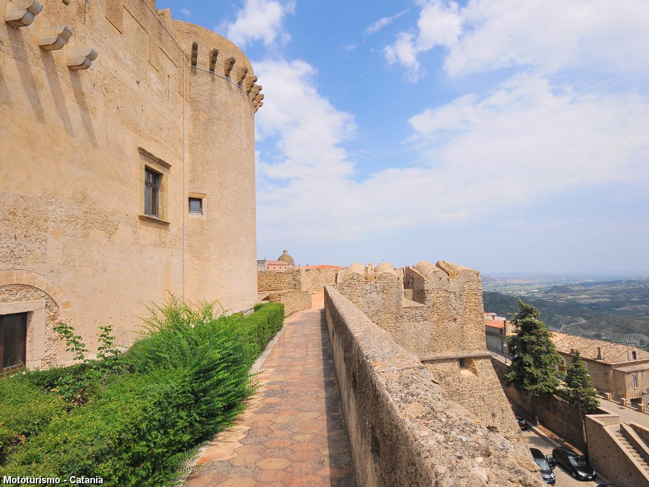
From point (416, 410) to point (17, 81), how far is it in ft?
23.6

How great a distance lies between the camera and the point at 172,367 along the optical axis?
4.37 metres

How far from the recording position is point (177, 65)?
11185 millimetres

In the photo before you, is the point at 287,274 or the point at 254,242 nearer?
the point at 254,242

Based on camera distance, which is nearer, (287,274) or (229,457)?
(229,457)

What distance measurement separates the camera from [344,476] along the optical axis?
11.5 ft

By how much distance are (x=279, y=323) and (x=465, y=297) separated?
629cm

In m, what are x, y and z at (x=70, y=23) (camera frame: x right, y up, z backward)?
(-4.69, 4.07, -6.68)

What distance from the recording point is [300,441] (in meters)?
4.29

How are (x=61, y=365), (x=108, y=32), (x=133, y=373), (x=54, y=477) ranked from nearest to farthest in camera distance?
(x=54, y=477)
(x=133, y=373)
(x=61, y=365)
(x=108, y=32)

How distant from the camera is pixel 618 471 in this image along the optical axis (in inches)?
655

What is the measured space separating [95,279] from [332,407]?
5180 mm

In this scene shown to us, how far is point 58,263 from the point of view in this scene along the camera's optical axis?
6222 millimetres

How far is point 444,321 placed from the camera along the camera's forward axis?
11.1m

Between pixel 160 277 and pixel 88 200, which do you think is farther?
pixel 160 277

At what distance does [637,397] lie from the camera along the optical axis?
27160mm

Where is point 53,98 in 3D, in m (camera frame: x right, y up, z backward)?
(-4.62, 2.47, -6.18)

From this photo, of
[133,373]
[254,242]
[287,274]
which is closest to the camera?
[133,373]

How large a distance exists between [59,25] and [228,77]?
7.34 meters

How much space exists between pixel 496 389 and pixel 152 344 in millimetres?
10557

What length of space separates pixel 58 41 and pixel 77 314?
183 inches

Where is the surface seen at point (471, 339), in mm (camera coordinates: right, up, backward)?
(4678, -3055, -11253)

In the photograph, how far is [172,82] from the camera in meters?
10.8
